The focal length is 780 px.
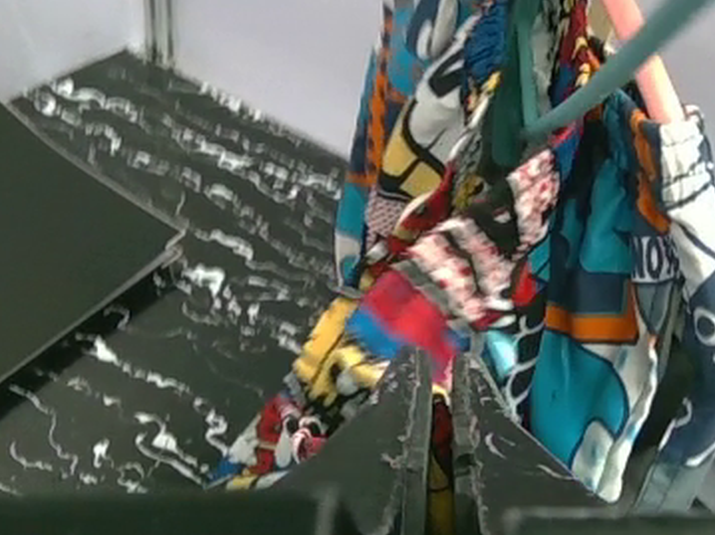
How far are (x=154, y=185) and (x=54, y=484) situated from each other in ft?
1.172

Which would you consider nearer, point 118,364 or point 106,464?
point 106,464

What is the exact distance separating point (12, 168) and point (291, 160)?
0.292 metres

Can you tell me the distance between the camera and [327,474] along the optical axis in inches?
3.43

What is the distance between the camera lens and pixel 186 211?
84.5 cm

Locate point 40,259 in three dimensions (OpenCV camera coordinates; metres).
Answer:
(-0.277, -0.007, 0.727)

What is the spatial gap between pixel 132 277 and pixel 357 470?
684mm

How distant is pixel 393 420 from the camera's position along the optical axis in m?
0.105

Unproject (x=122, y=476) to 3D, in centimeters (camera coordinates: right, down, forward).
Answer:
(-17.8, 16.1, 62.1)

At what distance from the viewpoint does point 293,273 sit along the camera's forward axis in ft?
2.622

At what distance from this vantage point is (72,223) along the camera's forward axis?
760 mm

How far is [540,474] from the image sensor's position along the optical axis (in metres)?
0.085

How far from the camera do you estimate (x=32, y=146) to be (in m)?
0.803

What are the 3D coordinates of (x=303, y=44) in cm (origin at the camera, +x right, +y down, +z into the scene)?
(-6.2, -26.8, 94.7)

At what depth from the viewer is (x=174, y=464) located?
63.4 cm

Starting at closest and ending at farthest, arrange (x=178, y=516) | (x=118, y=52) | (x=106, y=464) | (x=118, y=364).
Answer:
(x=178, y=516), (x=106, y=464), (x=118, y=364), (x=118, y=52)

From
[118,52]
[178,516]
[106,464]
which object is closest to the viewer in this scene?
[178,516]

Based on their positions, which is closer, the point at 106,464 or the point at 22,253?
the point at 106,464

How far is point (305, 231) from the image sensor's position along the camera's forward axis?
0.845 meters

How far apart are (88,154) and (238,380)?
35.0 cm

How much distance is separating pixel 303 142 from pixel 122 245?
286 millimetres

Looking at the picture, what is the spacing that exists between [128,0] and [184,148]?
24.1cm
